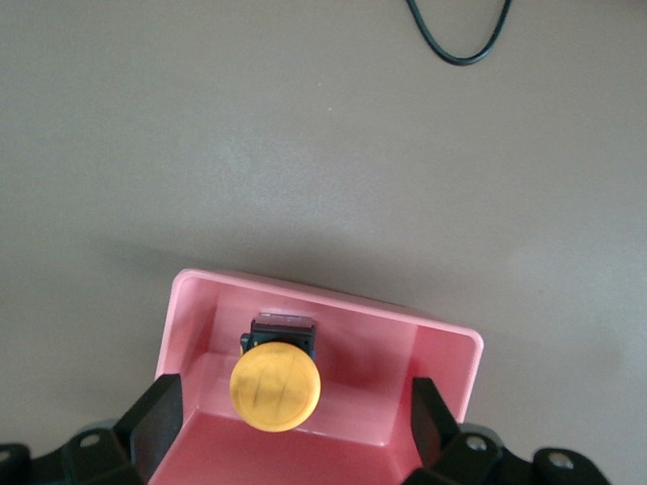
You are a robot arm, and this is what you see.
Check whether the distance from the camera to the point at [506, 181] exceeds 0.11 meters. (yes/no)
Yes.

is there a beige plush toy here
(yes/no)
No.

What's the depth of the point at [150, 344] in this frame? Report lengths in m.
0.240 meters.

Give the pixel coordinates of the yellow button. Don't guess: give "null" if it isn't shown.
[274, 385]

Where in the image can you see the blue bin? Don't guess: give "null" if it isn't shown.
null

